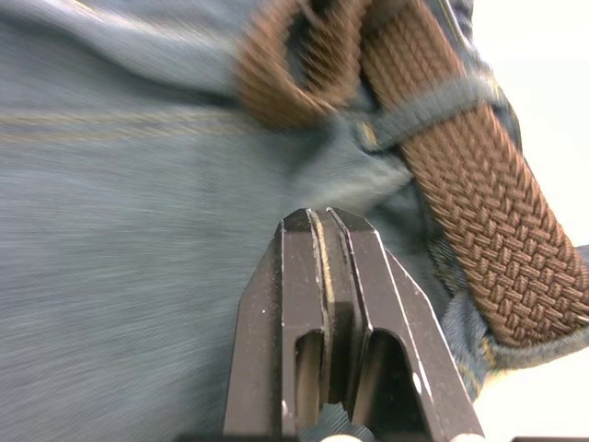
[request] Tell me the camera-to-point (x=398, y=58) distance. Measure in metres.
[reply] Roughly 0.136 metres
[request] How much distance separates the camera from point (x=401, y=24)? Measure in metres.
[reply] Roughly 0.137 metres
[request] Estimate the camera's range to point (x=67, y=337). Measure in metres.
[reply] Roughly 0.081 metres
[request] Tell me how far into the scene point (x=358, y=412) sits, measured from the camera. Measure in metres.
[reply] Roughly 0.066 metres
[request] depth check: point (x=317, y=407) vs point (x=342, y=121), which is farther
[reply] Point (x=342, y=121)
